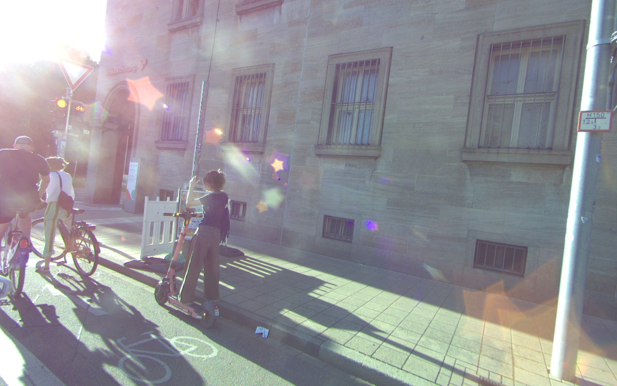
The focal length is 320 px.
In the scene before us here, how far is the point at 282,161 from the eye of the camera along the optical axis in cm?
851

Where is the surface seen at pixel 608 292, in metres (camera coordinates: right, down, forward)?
(4.77, 1.40, 5.06)

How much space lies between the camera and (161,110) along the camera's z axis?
1140 cm

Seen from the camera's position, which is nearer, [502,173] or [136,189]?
[502,173]

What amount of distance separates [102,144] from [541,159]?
1538cm

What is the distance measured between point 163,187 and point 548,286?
36.1ft

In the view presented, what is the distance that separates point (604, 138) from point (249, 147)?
24.9 feet

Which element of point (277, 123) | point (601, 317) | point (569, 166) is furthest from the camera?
point (277, 123)

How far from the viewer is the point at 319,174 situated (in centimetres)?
791

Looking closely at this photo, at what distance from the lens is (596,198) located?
305 cm

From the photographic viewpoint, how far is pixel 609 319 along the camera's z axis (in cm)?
500

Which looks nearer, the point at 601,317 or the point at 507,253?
the point at 601,317

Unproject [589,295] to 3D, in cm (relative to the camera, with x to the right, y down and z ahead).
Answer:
(281, 91, 318)

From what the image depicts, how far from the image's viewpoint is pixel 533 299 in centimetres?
551

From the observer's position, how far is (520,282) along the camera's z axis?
18.5 feet

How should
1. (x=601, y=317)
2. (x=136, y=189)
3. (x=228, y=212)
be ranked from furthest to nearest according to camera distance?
(x=136, y=189)
(x=601, y=317)
(x=228, y=212)

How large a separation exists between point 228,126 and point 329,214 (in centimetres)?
429

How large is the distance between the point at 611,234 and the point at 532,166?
150 cm

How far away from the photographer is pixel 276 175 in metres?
8.57

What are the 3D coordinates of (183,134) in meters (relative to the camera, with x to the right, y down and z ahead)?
(-4.28, -2.16, 10.70)

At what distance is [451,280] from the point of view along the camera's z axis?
623cm

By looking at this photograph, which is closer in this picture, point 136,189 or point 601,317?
point 601,317

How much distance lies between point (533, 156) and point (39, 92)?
148 ft
